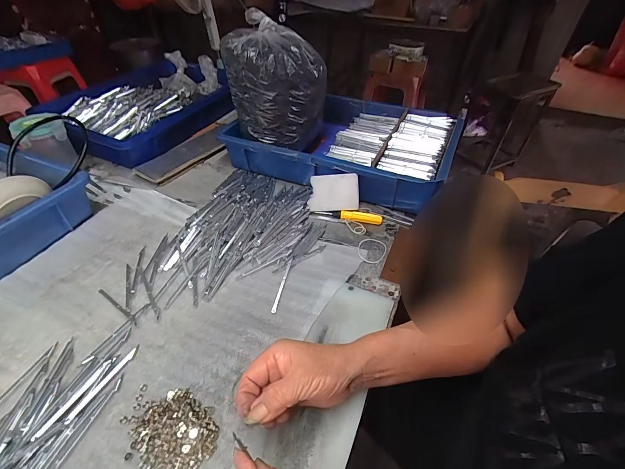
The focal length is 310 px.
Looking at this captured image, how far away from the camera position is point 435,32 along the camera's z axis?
4.351 ft

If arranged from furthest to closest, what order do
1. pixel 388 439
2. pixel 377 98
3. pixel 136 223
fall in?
pixel 377 98 → pixel 136 223 → pixel 388 439

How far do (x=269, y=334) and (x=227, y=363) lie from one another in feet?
0.183

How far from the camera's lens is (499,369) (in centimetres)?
28.1

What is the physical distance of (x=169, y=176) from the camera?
60.3 centimetres

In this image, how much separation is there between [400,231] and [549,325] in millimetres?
283

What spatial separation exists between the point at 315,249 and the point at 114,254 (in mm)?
300

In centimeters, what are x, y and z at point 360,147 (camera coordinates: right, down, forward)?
(9.1, -16.5, 59.8)

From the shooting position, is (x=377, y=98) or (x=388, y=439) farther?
(x=377, y=98)

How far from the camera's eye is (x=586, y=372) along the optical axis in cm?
19.2

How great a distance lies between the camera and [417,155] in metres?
0.547

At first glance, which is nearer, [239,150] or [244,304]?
[244,304]

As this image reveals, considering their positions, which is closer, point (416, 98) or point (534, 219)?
point (534, 219)

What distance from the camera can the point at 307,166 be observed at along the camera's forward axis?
1.804ft

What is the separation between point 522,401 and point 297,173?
45.9 cm

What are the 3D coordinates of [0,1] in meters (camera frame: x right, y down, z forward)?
(-1.412, -1.056, 1.424)

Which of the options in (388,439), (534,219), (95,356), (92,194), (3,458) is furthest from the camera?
(534,219)

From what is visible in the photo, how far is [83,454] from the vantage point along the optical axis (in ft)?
0.964

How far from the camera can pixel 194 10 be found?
1561mm

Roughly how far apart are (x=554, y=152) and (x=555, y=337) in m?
1.790

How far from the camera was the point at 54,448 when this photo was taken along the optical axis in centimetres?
29.3

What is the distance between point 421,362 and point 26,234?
539 mm

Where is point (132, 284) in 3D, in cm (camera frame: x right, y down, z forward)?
(-24.6, 6.9, 43.0)
